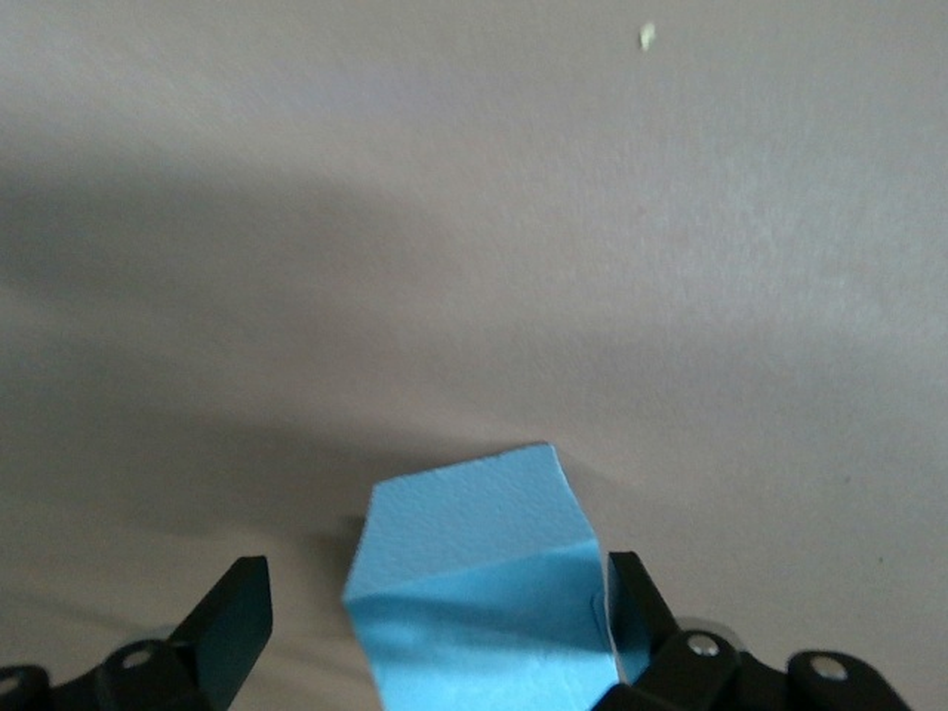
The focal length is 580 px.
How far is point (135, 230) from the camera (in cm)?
16.4
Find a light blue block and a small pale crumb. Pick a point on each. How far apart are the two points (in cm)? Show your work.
Light blue block: pixel (471, 599), depth ≈ 13.7 cm
Small pale crumb: pixel (646, 36), depth ≈ 15.6 cm
Gap in the image plane ≈ 15.4 cm
Depth gap = 15.6 - 13.7 = 1.9 cm
Straight-line distance = √(gap in the image plane² + depth gap²) = √(15.4² + 1.9²) = 15.5 cm
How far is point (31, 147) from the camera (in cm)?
15.7
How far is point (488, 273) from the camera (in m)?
0.170
